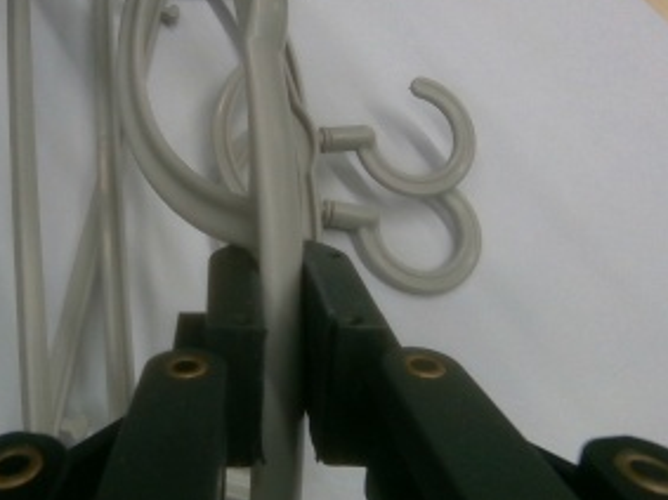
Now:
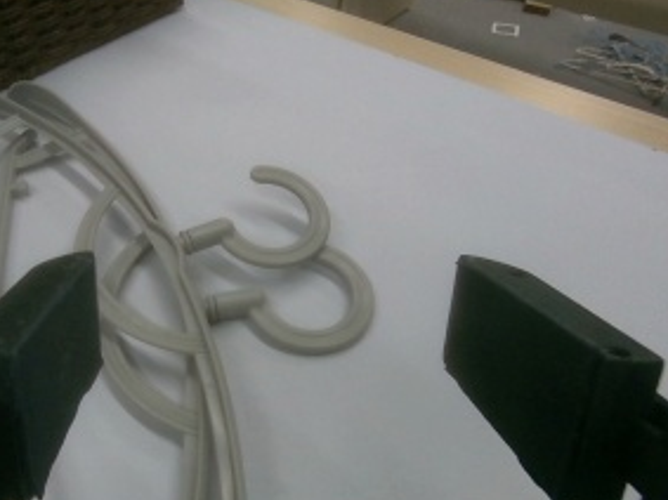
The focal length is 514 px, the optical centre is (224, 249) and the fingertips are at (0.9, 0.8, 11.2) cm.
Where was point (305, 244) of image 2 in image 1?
[436, 179]
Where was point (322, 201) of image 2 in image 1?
[472, 140]
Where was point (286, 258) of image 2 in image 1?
[412, 188]
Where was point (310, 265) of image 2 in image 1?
[431, 202]
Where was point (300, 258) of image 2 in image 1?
[426, 192]
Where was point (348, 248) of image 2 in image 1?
[474, 198]
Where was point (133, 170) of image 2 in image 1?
[292, 45]
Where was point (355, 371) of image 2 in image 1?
[432, 318]
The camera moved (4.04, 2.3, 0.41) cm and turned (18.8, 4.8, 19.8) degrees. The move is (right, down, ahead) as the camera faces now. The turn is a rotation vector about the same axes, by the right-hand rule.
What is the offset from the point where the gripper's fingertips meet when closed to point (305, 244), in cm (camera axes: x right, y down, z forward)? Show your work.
Match in image 1: (436, 179)
Lens distortion: small
Without the rotation = (436, 179) rotated by (-18.8, -4.8, -19.8) degrees = (379, 287)
Disparity in x = 379 − 305 = 74 px
Pixels from centre = 379 − 224 = 155 px
Depth = (focal length × move right − pixels from centre × move ahead) / disparity = (514 × 4.04 − 155 × 0.41) / 74 = (2076.56 − 63.55) / 74 = 2013.01 / 74 = 27.2 cm
Right of the camera = (x − centre x) × depth / focal length = (305 − 224) × 27.2 / 514 = 4.3 cm
Down from the camera = (y − centre y) × depth / focal length = (244 − 249) × 27.2 / 514 = -0.3 cm
Offset = (right, down, depth) − fingertips = (4.3, -0.3, 27.2) − (0.9, 0.8, 11.2) = (3.4, -1.1, 16.0) cm
Between the fingers? no
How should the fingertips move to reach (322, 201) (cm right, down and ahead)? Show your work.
Match in image 1: (472, 140)
Lens distortion: small
Without the rotation = (472, 140) rotated by (-18.8, -4.8, -19.8) degrees = (394, 243)
Disparity in x = 394 − 322 = 72 px
Pixels from centre = 394 − 224 = 170 px
Depth = (focal length × move right − pixels from centre × move ahead) / disparity = (514 × 4.04 − 170 × 0.41) / 72 = (2076.56 − 69.7) / 72 = 2006.86 / 72 = 27.9 cm
Right of the camera = (x − centre x) × depth / focal length = (322 − 224) × 27.9 / 514 = 5.3 cm
Down from the camera = (y − centre y) × depth / focal length = (201 − 249) × 27.9 / 514 = -2.6 cm
Offset = (right, down, depth) − fingertips = (5.3, -2.6, 27.9) − (0.9, 0.8, 11.2) = (4.4, -3.4, 16.7) cm
Between the fingers? no
